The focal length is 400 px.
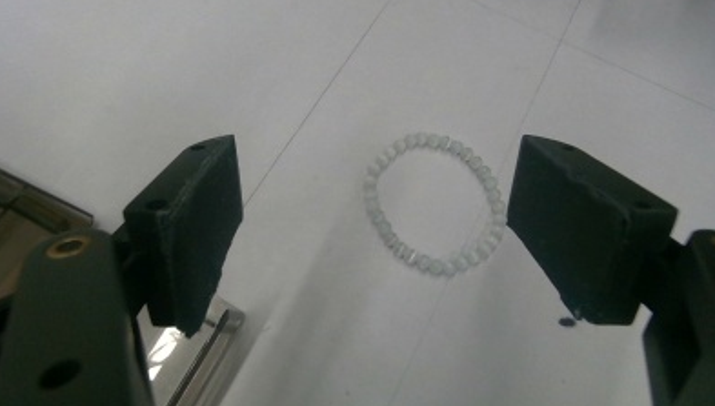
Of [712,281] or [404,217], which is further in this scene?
[404,217]

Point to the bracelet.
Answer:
(419, 255)

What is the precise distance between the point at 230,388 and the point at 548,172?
13.4cm

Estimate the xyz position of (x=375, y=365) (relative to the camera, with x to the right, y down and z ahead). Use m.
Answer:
(0.007, 0.063, 0.155)

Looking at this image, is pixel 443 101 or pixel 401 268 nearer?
pixel 401 268

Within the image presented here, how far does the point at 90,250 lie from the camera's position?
0.069 meters

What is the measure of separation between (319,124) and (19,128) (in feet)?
0.455

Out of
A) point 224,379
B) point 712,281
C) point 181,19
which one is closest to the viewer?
point 712,281

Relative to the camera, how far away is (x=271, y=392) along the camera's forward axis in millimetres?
150

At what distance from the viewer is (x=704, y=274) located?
64mm

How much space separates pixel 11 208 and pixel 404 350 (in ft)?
0.487

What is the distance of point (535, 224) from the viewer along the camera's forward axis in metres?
0.096

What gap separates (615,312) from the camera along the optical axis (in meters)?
0.079

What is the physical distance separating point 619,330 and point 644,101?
119 mm

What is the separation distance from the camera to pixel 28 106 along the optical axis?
0.182 m

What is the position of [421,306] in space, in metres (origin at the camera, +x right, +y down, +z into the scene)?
(0.026, 0.043, 0.163)

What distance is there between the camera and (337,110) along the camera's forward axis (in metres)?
0.190

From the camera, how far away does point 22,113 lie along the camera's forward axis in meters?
0.180
